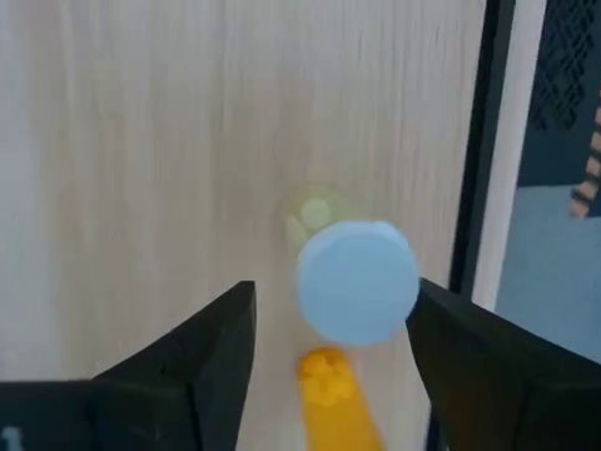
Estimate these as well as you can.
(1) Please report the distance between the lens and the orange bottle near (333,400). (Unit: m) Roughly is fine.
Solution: It's 0.14 m away.
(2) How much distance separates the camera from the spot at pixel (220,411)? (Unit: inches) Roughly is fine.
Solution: Around 3 in.
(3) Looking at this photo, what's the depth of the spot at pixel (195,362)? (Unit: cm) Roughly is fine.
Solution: The depth is 6 cm.
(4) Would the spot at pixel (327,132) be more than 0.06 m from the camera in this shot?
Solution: Yes.
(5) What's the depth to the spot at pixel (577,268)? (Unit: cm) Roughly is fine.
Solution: Somewhere near 117 cm.
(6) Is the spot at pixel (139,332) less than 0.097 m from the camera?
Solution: No.
